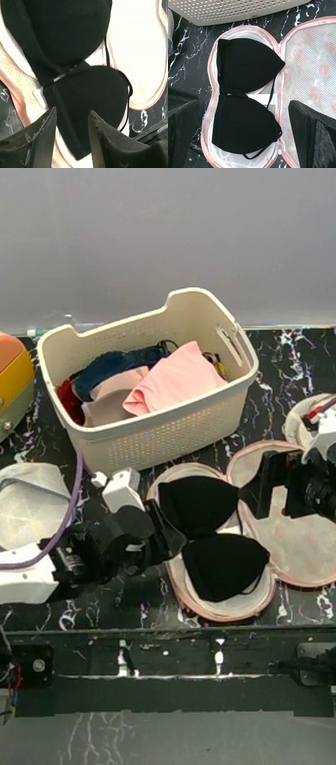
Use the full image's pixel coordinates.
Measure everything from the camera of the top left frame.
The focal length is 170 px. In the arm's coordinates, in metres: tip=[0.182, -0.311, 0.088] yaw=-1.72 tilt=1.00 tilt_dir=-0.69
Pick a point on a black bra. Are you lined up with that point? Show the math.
Black bra: pixel (67, 30)
Going straight down, the gripper lands at: (39, 106)
Gap right in the image ~ 0.022 m
Gap up in the image ~ 0.086 m
Image right, in the arm's axes = (cos(yaw), sin(yaw)) = (cos(-1.72), sin(-1.72)) = (-0.149, -0.989)
Image up, in the arm's axes = (-sin(yaw), cos(yaw)) = (0.989, -0.149)
Move = gap right * image right + gap up * image up = 0.022 * (-0.149, -0.989) + 0.086 * (0.989, -0.149) = (0.082, -0.035) m
New position = tip + move = (0.182, -0.311) + (0.082, -0.035) = (0.264, -0.346) m
Distance to move = sqrt(0.082**2 + (-0.035)**2) = 0.089 m
Lined up (within 0.02 m)? 0.089 >= 0.02, so no
